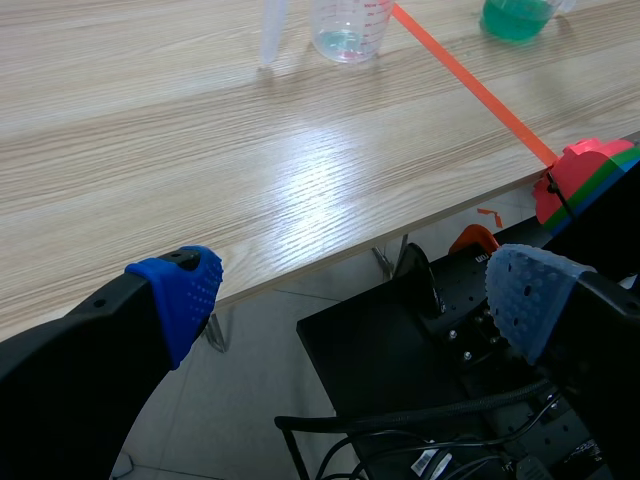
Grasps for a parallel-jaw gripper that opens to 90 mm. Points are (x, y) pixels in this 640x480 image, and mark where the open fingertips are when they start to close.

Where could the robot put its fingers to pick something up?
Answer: [[413, 283], [434, 271]]

